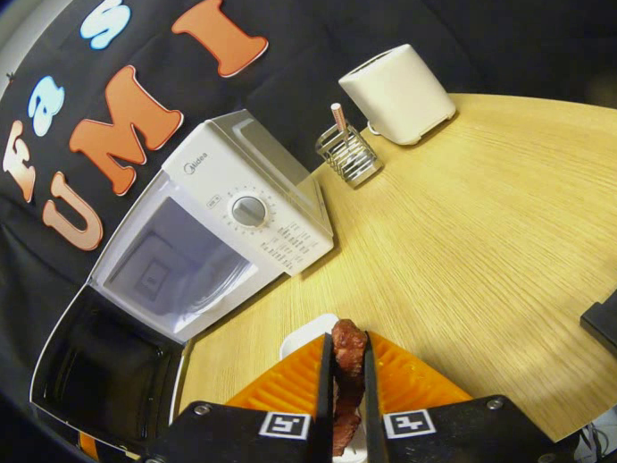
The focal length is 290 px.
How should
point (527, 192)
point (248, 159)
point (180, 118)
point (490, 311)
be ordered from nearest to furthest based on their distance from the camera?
1. point (490, 311)
2. point (527, 192)
3. point (248, 159)
4. point (180, 118)

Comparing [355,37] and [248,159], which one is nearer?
[248,159]

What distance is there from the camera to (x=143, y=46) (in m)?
0.527

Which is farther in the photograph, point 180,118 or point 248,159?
point 180,118

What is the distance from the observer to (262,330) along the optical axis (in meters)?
0.364

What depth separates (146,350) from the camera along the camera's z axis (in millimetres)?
400

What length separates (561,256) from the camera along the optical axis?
14.4 cm

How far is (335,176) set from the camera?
23.05 inches

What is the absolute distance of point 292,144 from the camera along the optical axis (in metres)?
0.731

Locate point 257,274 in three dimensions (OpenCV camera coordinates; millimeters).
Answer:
(-75, 72, 407)

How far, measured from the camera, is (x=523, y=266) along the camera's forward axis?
0.167 m

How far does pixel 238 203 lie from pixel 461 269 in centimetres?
23.6

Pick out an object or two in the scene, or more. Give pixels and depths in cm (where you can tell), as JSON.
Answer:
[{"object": "wire rack", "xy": [348, 151]}, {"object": "white dish", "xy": [304, 336]}, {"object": "white toaster", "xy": [397, 94], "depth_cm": 34.6}]

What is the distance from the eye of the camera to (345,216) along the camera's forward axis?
0.427 meters

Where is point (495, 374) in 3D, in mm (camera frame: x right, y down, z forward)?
(111, 107, 129)

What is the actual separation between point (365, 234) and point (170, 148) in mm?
637

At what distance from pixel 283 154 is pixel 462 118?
312 millimetres

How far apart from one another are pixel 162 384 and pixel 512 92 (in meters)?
1.078
